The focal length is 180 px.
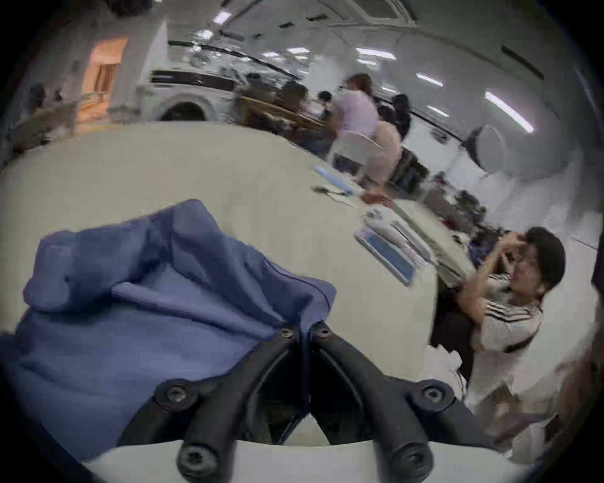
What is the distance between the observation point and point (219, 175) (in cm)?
28.0

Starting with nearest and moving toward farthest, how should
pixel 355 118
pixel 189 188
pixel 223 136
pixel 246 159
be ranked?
pixel 189 188, pixel 246 159, pixel 223 136, pixel 355 118

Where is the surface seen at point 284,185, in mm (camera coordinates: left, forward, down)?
(36, 354, -116)

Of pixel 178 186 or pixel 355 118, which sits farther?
pixel 355 118

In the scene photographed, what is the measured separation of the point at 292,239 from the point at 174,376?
0.654ft

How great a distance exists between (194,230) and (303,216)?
0.188 meters

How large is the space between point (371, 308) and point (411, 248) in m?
0.294

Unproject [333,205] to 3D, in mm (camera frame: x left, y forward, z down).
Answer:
(-69, 388, -82)

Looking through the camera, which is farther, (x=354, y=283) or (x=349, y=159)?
(x=349, y=159)

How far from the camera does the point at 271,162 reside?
43.6 cm

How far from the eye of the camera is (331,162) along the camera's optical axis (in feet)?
3.546

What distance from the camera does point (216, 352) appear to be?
9.3 centimetres

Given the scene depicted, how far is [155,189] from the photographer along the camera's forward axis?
7.40 inches

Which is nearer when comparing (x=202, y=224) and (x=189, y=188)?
(x=202, y=224)

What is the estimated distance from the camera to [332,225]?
31.8cm

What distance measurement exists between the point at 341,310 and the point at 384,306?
7.9cm

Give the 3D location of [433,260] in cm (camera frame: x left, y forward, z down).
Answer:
(-39.9, 44.9, 5.7)

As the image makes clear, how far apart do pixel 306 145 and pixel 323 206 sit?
1302 millimetres

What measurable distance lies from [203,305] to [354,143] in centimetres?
120.5

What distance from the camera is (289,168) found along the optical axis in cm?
45.4

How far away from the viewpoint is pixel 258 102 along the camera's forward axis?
0.963 m

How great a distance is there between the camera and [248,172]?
0.334 meters

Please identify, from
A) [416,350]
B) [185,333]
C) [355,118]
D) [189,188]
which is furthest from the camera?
[355,118]
